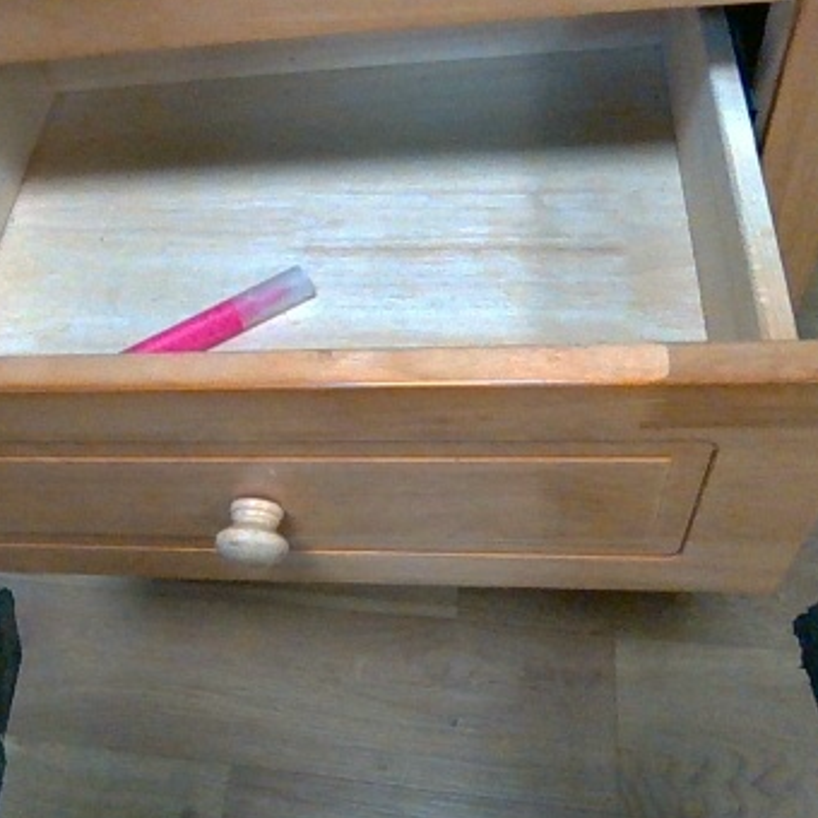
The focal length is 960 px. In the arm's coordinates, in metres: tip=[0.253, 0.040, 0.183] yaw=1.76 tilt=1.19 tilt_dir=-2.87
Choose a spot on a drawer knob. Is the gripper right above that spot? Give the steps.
Drawer knob: at (253, 542)
Going straight down, the gripper lands: below the image
Offset right in the image ≈ -0.064 m
Offset up in the image ≈ 0.114 m
Image right, in the arm's axes = (cos(yaw), sin(yaw)) = (cos(1.76), sin(1.76)) = (-0.188, 0.982)
Image up, in the arm's axes = (-sin(yaw), cos(yaw)) = (-0.982, -0.188)
Move = offset right × image right + offset up × image up = -0.064 × (-0.188, 0.982) + 0.114 × (-0.982, -0.188) = (-0.100, -0.084) m
Target = tip + move = (0.253, 0.040) + (-0.100, -0.084) = (0.153, -0.044) m
Distance to move = √((-0.100)² + (-0.084)²) = 0.131 m
Lined up (within 0.02 m)? 0.131 ≥ 0.02, so no
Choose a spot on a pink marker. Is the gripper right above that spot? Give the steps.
Pink marker: at (263, 301)
Going straight down, the gripper lands: below the image
Offset right in the image ≈ -0.070 m
Offset up in the image ≈ 0.244 m
Image right, in the arm's axes = (cos(yaw), sin(yaw)) = (cos(1.76), sin(1.76)) = (-0.188, 0.982)
Image up, in the arm's axes = (-sin(yaw), cos(yaw)) = (-0.982, -0.188)
Move = offset right × image right + offset up × image up = -0.070 × (-0.188, 0.982) + 0.244 × (-0.982, -0.188) = (-0.226, -0.115) m
Target = tip + move = (0.253, 0.040) + (-0.226, -0.115) = (0.027, -0.075) m
Distance to move = √((-0.226)² + (-0.115)²) = 0.254 m
Lined up (within 0.02 m)? 0.254 ≥ 0.02, so no
